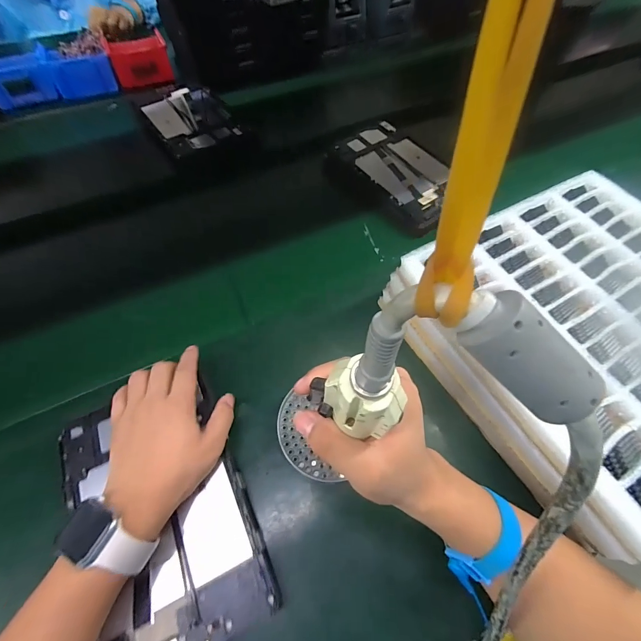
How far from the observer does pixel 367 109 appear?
0.944m

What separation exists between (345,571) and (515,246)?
402 mm

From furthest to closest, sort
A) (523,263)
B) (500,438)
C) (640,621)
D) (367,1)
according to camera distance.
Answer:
1. (367,1)
2. (523,263)
3. (500,438)
4. (640,621)

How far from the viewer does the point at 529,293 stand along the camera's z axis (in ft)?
1.228

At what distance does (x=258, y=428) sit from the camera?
0.386m

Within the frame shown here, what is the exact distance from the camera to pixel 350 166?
0.578 metres

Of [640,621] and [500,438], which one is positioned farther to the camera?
[500,438]

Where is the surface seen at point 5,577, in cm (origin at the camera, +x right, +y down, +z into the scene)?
(-36.6, 29.9, 39.6)

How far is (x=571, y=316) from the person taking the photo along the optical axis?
0.362 m

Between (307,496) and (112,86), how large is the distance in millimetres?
884

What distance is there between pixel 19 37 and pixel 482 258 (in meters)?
1.285

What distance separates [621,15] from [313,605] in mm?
1746

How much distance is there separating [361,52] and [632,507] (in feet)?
3.324

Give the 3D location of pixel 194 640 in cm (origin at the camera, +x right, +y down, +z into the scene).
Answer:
(-10.0, 25.5, 27.1)

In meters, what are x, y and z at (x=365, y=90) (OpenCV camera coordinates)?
(0.121, -0.617, 0.912)

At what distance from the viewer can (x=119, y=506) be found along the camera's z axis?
0.884 ft

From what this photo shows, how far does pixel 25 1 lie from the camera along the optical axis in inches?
33.84

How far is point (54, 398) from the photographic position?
43.7 cm

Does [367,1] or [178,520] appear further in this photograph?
[367,1]

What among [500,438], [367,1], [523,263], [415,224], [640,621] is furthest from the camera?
[367,1]

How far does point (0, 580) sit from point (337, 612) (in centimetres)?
39.7

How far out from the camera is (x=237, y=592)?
29.0cm

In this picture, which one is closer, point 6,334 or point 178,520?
point 178,520
